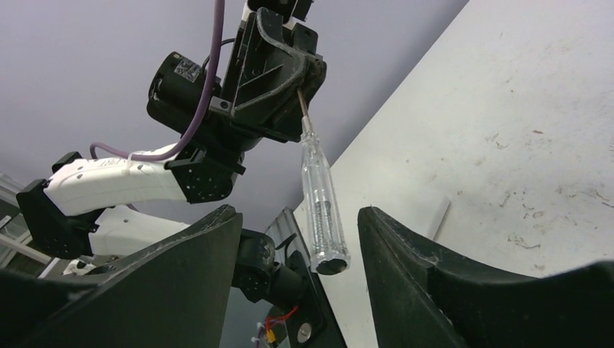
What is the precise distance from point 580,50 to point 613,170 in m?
0.193

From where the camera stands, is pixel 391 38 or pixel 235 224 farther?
pixel 391 38

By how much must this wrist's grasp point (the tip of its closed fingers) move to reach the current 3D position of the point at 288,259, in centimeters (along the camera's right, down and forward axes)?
(-2.9, 15.3, 47.4)

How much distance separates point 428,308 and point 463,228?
1.114ft

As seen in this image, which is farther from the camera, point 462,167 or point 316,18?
point 316,18

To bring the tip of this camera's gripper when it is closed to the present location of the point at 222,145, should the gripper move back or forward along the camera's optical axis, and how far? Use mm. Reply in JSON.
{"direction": "forward", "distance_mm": 195}

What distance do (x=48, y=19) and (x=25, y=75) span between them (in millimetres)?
113

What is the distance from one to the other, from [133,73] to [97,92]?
8.1 cm

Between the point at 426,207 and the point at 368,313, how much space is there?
155 mm

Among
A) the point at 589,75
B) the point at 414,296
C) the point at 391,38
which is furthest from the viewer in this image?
the point at 391,38

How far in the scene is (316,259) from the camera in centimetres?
9.4

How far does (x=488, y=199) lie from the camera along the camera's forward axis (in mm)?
363

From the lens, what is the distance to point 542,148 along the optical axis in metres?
0.346

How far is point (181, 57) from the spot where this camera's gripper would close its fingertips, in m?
0.215

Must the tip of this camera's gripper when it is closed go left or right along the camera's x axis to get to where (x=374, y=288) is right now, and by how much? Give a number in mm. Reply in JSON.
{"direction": "right", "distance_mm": 29}

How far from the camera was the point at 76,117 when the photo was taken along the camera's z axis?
2.067 feet

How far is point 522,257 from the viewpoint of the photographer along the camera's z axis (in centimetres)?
29.5

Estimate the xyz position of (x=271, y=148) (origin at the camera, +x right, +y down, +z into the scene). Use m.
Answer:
(-0.078, -0.060, 0.749)

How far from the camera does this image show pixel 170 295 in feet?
0.235

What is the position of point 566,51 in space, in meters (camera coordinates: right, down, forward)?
(0.338, -0.158, 0.400)

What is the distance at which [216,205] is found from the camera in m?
0.763

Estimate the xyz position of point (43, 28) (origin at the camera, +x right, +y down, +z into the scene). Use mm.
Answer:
(-481, -267, 573)

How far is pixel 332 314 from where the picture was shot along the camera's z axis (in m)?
0.454

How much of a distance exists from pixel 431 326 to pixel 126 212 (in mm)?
477

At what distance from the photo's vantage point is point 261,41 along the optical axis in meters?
0.241

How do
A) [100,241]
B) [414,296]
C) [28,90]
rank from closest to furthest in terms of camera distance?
[414,296] < [100,241] < [28,90]
